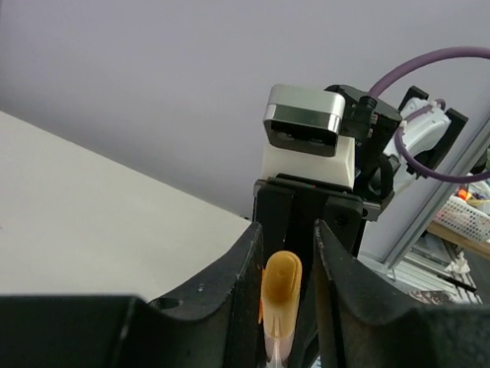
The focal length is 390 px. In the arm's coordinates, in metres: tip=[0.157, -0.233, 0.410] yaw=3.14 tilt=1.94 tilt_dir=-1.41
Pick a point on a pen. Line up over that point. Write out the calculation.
Pen: at (282, 272)
Going straight down, the gripper lands at: (273, 253)
Error right in the picture ≈ 0.005 m
Error up in the picture ≈ -0.006 m
Picture right, in the arm's axes = (cos(yaw), sin(yaw)) = (cos(3.14), sin(3.14)) = (-1.000, 0.002)
Picture up, in the arm's axes = (-sin(yaw), cos(yaw)) = (-0.002, -1.000)
Move = error right * picture right + error up * picture up = 0.005 * (-1.000, 0.002) + (-0.006) * (-0.002, -1.000) = (-0.005, 0.006) m
Target = tip + move = (0.157, -0.233) + (-0.005, 0.006) = (0.152, -0.227) m
Distance to move = sqrt((-0.005)^2 + 0.006^2) = 0.008 m
Lined up before moving (within 0.02 m)? 0.008 < 0.02, so yes
